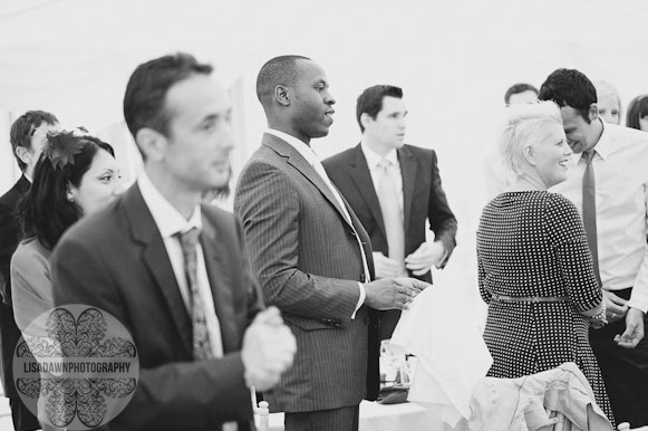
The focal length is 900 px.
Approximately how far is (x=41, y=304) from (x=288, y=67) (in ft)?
3.91

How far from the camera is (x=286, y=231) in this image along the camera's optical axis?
2963 mm

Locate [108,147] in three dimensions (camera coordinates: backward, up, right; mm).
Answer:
(-3119, 233, -744)

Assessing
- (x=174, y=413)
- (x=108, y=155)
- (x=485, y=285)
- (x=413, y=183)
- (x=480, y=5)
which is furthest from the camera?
(x=480, y=5)

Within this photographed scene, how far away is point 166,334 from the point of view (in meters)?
1.70

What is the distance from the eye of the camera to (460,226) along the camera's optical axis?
6.73 meters

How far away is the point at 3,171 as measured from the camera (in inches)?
226

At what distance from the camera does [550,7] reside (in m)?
6.20

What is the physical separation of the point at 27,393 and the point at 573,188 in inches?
93.6

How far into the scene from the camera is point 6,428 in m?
4.88

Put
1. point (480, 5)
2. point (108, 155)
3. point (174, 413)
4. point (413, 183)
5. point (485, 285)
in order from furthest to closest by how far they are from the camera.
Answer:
point (480, 5), point (413, 183), point (485, 285), point (108, 155), point (174, 413)

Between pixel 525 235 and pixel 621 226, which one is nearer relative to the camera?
pixel 525 235

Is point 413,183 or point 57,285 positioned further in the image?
point 413,183

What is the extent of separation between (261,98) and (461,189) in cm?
358

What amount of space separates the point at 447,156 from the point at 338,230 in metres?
3.76

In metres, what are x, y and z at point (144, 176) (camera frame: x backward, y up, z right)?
(-1.79, 0.08, -0.36)

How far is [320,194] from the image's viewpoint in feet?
10.2

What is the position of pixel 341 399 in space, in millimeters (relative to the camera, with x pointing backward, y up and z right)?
(-3074, -626, 61)

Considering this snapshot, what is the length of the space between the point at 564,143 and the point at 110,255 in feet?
6.90

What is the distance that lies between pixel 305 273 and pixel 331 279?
10 cm

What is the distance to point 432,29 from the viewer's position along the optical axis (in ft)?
20.3

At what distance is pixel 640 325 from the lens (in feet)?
12.1
